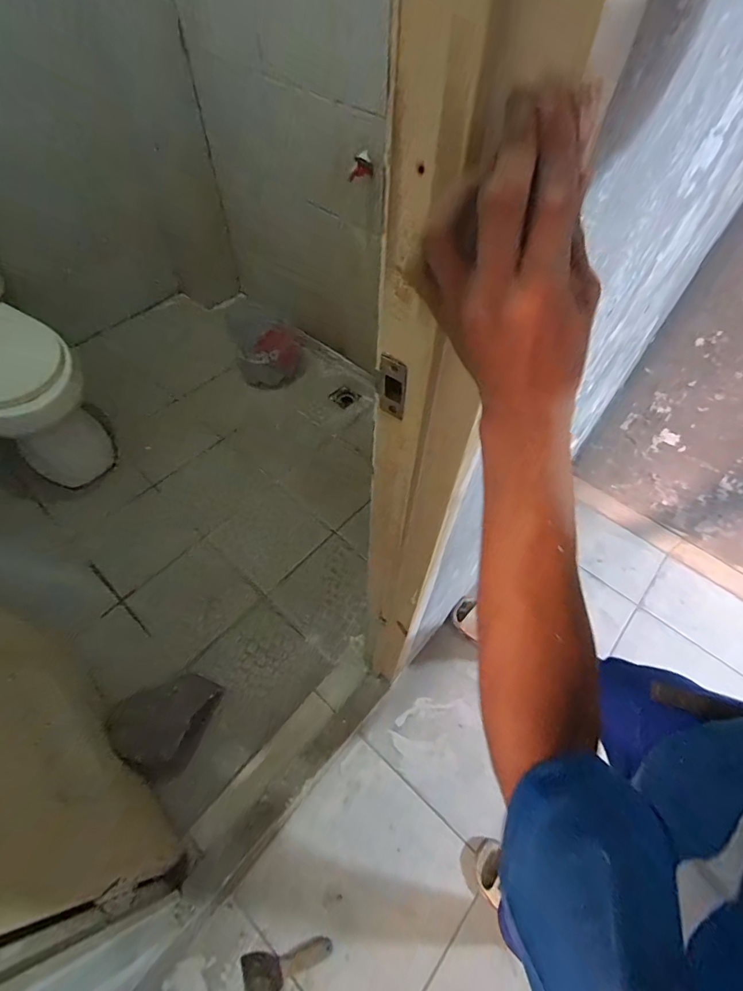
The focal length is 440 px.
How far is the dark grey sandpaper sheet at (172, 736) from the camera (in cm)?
112.3
